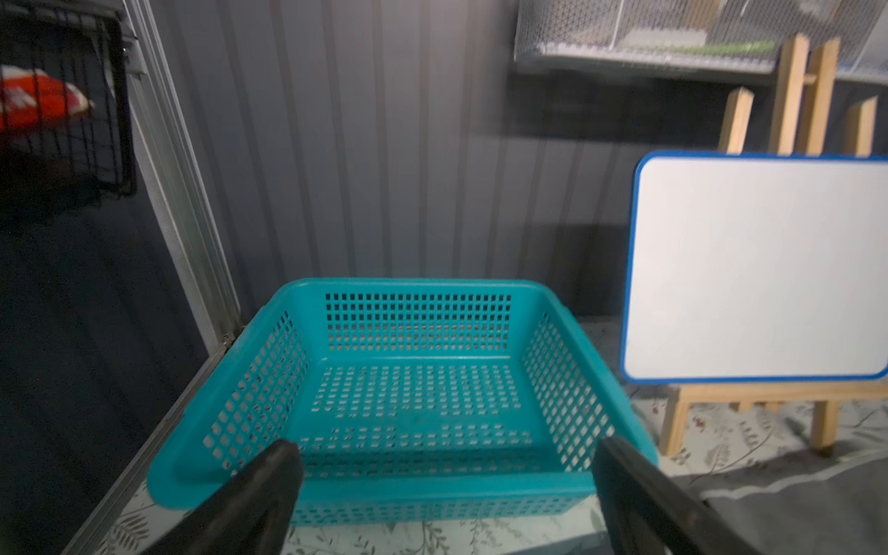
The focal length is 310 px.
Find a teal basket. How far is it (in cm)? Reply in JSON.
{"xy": [442, 391], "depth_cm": 39.1}
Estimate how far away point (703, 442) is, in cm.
34.7
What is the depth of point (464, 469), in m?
0.310
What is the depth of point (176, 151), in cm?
39.6
